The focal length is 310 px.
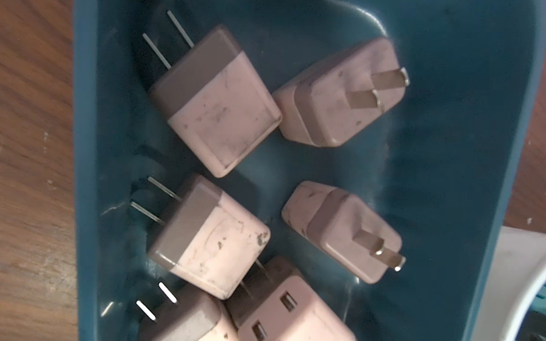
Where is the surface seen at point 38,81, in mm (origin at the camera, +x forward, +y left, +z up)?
(121, 99, 35)

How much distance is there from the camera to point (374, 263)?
141 millimetres

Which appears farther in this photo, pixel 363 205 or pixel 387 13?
pixel 387 13

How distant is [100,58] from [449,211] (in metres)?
0.158

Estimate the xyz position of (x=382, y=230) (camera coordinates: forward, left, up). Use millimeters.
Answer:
(140, -47, -25)

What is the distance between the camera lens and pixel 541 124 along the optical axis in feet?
0.813

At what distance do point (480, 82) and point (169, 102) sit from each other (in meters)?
0.133

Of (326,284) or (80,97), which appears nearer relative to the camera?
(80,97)

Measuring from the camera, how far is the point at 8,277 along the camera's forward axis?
0.416 ft

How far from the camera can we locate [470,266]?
0.482 ft

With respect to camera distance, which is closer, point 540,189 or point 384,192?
point 384,192

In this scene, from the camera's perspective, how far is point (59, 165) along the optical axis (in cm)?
12.9

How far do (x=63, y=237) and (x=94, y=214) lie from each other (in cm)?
7.6

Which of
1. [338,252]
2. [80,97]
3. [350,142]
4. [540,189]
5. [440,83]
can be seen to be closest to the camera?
[80,97]

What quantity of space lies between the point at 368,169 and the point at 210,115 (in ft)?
0.344

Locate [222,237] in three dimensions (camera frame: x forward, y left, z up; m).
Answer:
(0.132, 0.023, -0.027)

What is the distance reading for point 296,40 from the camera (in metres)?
0.158

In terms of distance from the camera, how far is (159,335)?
0.132 metres

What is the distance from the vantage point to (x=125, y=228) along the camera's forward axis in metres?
0.123

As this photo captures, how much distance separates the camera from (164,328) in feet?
0.436

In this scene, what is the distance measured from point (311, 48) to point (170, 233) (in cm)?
11.0

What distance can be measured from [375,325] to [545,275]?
8.6 cm

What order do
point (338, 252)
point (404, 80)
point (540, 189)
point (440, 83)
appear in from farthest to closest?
point (540, 189) > point (440, 83) > point (338, 252) > point (404, 80)
